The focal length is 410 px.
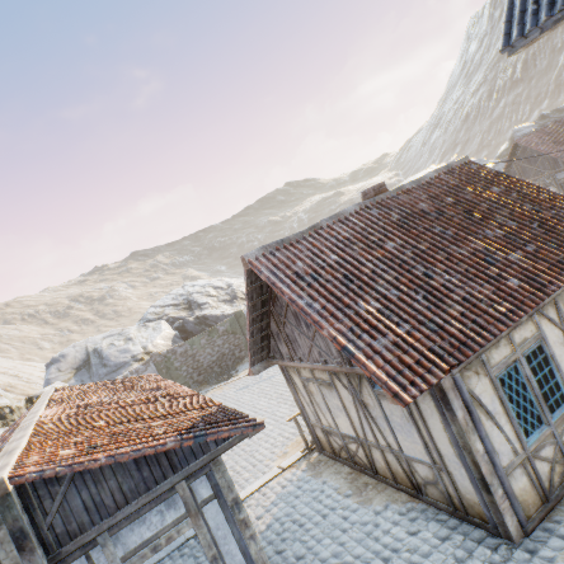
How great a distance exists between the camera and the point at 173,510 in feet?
22.4

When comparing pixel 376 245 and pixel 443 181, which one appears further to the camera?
pixel 443 181

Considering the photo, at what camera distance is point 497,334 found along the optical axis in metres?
7.41

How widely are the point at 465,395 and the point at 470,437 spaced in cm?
66

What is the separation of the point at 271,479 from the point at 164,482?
19.0 feet

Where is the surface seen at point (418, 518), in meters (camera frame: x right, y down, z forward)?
(2.57, 4.56, 8.41)

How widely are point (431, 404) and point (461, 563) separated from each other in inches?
98.7

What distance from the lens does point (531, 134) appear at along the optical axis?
2889cm

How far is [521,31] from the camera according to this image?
558cm

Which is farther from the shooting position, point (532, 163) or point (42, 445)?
point (532, 163)

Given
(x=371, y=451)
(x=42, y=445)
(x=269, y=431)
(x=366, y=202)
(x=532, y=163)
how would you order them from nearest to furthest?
1. (x=42, y=445)
2. (x=371, y=451)
3. (x=366, y=202)
4. (x=269, y=431)
5. (x=532, y=163)

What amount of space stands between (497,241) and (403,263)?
2242mm

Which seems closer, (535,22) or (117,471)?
(535,22)

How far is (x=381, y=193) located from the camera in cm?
1134

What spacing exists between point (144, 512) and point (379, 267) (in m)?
6.25

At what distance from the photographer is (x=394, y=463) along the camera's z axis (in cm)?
913

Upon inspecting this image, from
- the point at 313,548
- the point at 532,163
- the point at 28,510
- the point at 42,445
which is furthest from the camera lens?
the point at 532,163

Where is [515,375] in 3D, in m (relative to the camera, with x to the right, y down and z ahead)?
(3.97, 1.60, 7.65)

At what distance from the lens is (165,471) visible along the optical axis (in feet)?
22.2

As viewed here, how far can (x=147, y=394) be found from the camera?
39.9ft

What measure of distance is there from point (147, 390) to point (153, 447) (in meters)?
6.80

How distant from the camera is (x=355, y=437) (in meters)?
10.0

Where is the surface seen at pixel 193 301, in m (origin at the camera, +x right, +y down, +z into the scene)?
(-8.11, 1.71, 35.96)
